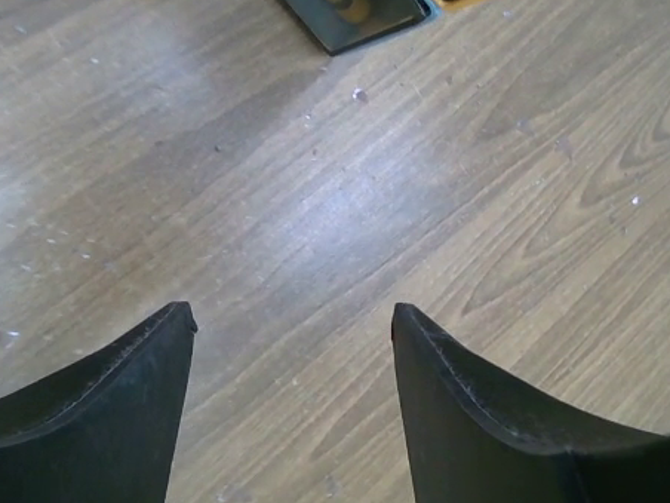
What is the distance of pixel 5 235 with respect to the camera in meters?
0.194

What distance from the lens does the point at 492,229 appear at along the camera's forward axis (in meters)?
0.286

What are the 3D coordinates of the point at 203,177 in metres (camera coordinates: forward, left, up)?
(0.221, 0.051, 0.029)

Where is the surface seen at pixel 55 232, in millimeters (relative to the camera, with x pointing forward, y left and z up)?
(201, 99, 7)

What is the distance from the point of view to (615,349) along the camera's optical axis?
1.104 feet

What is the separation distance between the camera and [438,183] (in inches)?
10.60

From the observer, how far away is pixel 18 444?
0.210 feet

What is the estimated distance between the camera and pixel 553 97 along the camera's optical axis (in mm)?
293

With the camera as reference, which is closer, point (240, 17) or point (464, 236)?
point (240, 17)

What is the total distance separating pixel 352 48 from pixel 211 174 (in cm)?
7.2

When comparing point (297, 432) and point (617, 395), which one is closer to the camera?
point (297, 432)

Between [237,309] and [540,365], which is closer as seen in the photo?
[237,309]

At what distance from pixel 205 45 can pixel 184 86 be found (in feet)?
0.058

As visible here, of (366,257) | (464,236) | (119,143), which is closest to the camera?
(119,143)

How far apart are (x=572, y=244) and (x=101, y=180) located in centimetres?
23.6

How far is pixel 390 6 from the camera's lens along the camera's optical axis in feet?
0.587

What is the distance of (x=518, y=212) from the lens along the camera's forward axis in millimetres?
292

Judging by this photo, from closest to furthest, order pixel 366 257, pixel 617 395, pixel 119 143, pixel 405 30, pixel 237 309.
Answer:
pixel 405 30 < pixel 119 143 < pixel 237 309 < pixel 366 257 < pixel 617 395

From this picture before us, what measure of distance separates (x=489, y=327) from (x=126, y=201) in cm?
18.4

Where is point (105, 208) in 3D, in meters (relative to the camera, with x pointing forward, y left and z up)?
(0.207, 0.083, 0.016)

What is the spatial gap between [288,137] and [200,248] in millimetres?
57

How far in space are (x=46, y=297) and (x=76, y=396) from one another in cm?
13.2

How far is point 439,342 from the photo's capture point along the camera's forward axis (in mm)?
113
